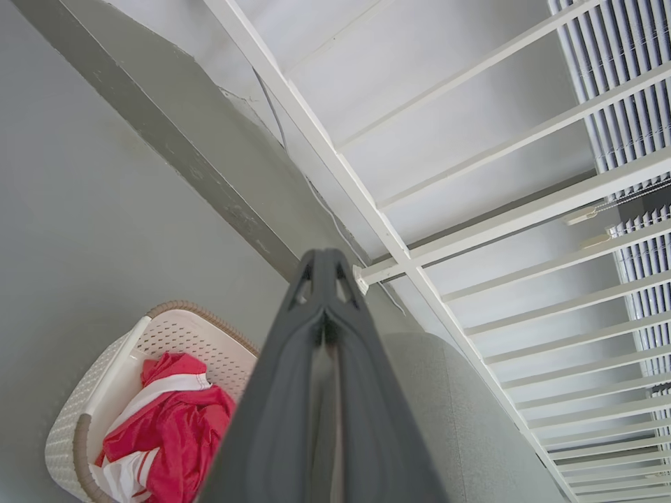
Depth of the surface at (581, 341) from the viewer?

From where the picture was taken, the surface at (581, 341) is about 111.6 cm away.

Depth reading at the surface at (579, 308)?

The surface at (579, 308) lies at roughly 102.6 cm from the camera.

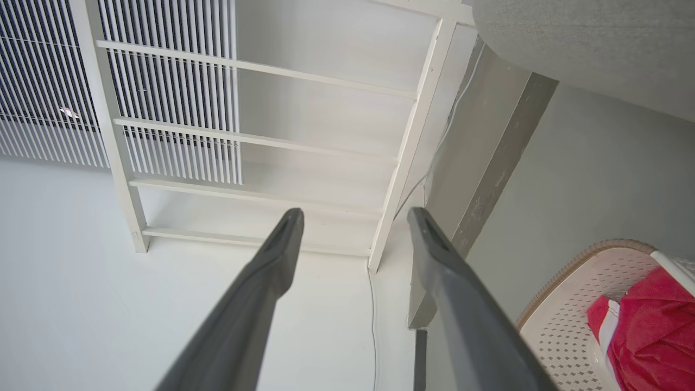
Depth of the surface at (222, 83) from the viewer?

From where the picture was taken, the surface at (222, 83) is about 68.7 cm away.

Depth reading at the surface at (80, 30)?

The surface at (80, 30) lies at roughly 58.3 cm from the camera.

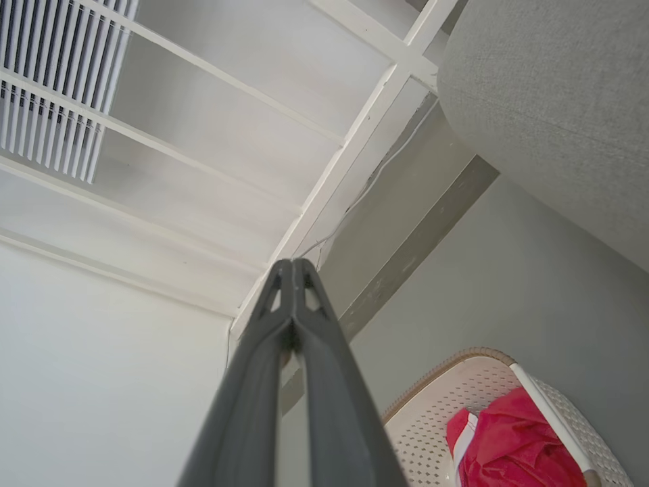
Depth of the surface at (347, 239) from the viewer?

From where the picture was taken, the surface at (347, 239) is about 94.2 cm away.

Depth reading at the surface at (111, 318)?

The surface at (111, 318) lies at roughly 81.5 cm from the camera.

